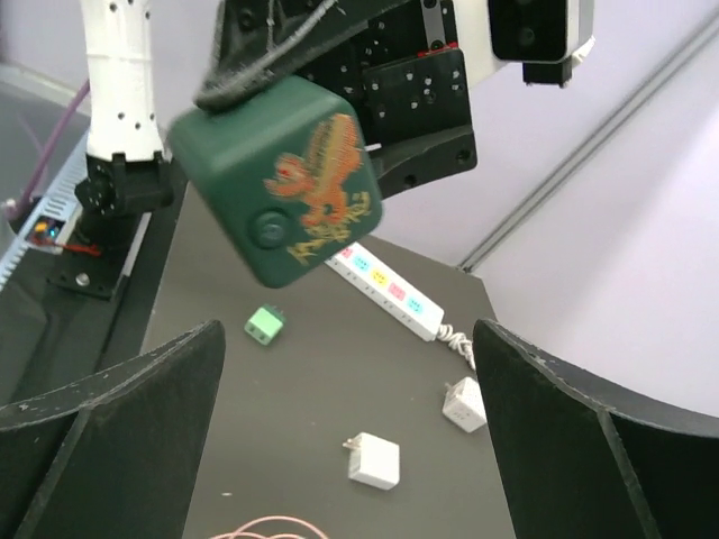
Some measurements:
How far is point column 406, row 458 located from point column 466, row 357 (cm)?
About 27.3 cm, straight-line.
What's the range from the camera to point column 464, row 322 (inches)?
Point column 464, row 322 sits about 36.2 in away.
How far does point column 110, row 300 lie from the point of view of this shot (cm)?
It's about 53.2 cm away.
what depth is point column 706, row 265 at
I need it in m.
It's 0.660 m away.
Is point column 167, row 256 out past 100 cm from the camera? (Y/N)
N
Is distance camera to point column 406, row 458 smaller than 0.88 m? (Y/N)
Y
